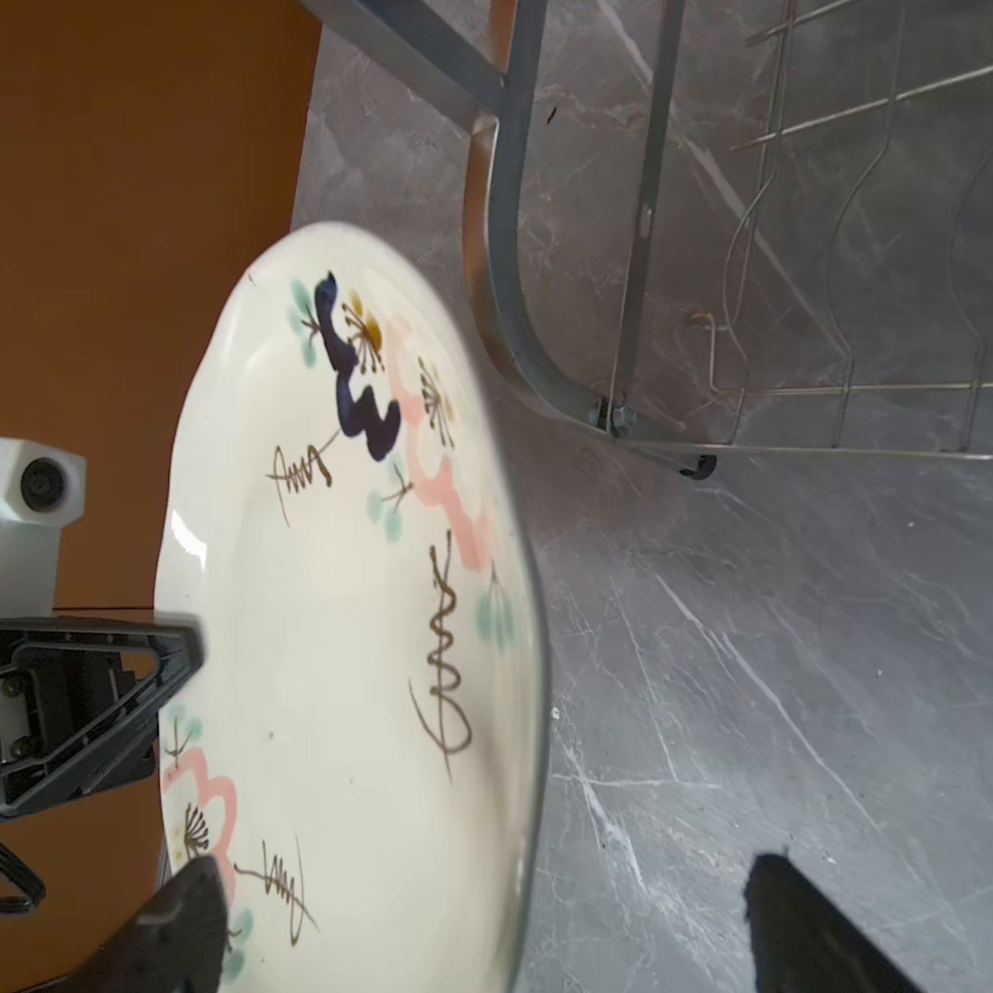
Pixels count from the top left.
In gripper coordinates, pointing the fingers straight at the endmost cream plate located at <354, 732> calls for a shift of 31 millimeters to the left and 26 millimeters down.
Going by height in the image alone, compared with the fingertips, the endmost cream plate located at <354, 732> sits higher.
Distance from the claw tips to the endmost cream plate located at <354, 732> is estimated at 71 millimeters.
